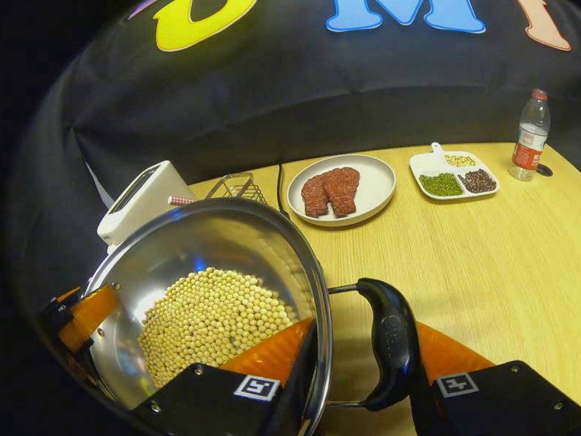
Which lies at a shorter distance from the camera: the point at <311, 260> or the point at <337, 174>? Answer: The point at <311, 260>, by the look of it.
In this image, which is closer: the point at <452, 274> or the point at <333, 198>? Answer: Pretty sure it's the point at <452, 274>.
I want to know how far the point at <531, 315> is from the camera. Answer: Somewhere near 5.6 in.
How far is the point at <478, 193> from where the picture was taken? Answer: Close to 12.0 in.
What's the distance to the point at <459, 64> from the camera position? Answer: I'd estimate 11.7 in.
